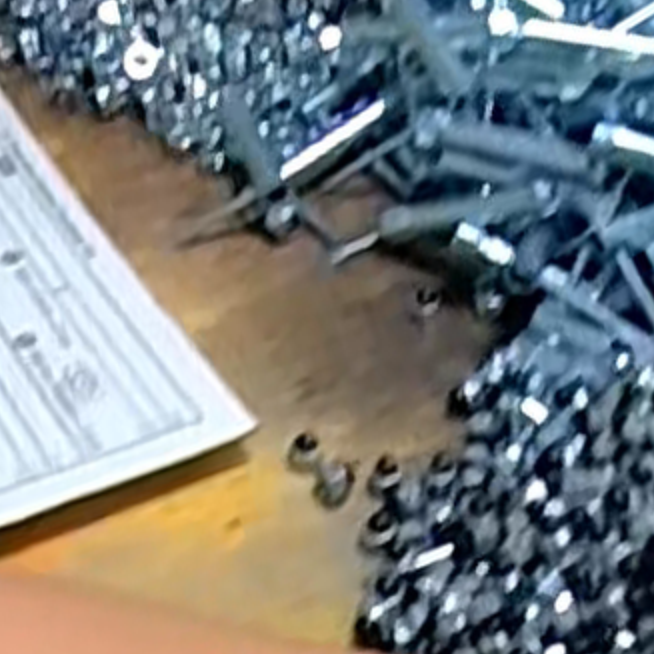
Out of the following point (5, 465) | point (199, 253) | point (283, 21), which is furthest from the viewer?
point (283, 21)

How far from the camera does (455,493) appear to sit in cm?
54.4

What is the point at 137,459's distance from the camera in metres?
0.55

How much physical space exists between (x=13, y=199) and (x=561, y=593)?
0.34 m

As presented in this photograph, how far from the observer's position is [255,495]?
0.56m

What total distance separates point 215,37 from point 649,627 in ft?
1.35

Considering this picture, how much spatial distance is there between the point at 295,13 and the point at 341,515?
315 millimetres

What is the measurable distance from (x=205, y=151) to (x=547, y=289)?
0.20 metres

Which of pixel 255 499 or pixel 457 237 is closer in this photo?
pixel 255 499

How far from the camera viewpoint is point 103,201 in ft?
2.28

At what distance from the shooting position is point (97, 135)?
73.5 centimetres

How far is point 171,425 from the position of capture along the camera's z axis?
0.56 meters

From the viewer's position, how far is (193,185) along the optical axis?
2.303ft

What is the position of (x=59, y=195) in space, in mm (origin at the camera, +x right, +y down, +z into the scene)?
(-126, -62, 697)

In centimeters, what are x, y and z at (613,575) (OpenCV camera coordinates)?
(9.1, 7.9, 47.2)

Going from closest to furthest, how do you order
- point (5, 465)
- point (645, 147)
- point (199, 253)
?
1. point (5, 465)
2. point (645, 147)
3. point (199, 253)

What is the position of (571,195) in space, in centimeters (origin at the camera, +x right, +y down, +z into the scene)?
(10.2, -5.5, 61.7)

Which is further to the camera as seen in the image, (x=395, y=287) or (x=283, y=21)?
(x=283, y=21)

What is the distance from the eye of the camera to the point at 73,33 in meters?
0.78

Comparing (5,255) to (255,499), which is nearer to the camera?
(255,499)

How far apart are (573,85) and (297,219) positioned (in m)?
0.14

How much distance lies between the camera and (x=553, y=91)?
640 mm

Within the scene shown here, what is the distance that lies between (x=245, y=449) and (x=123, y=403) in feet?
0.17
